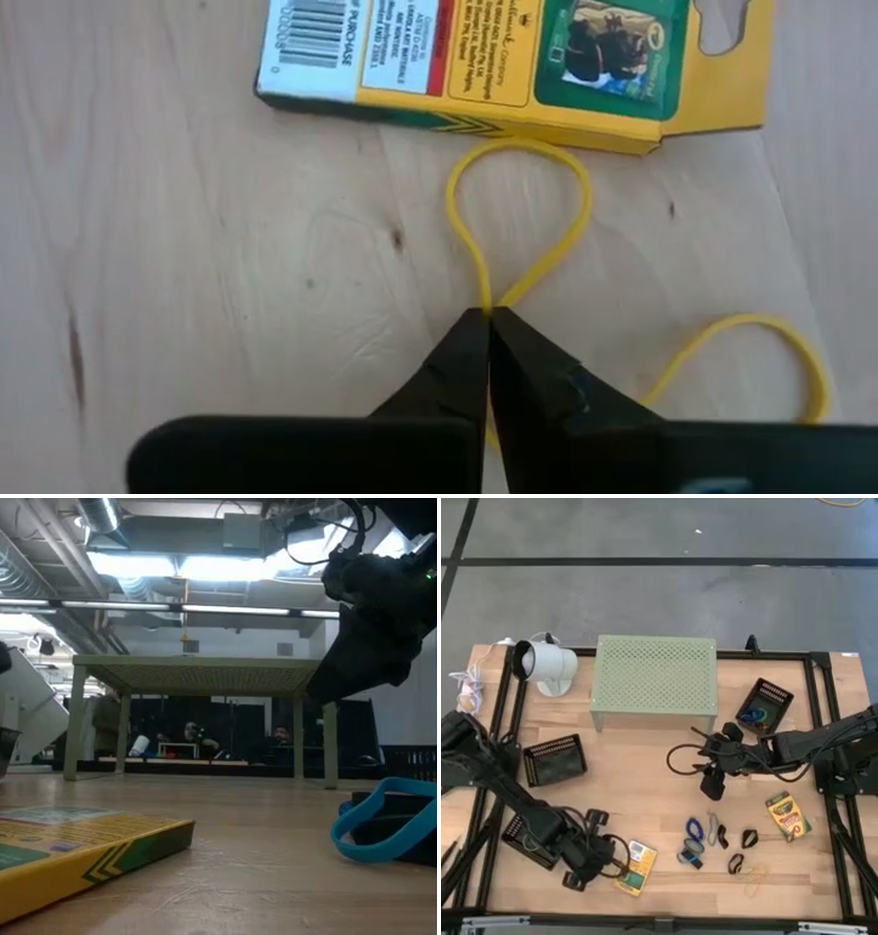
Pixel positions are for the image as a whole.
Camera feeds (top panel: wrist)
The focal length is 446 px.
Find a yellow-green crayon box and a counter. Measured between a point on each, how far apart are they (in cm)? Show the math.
Yellow-green crayon box: pixel (522, 62), depth ≈ 9.6 cm
Counter: pixel (206, 274), depth ≈ 10.7 cm
Offset across the image ≈ 8.8 cm
Depth offset = 10.7 − 9.6 = 1.1 cm
Straight-line distance = √(offset across the image² + depth offset²) = √(8.8² + 1.1²) = 8.9 cm
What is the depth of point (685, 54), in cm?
9.5
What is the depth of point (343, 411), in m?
0.105
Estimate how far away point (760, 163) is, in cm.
10.5
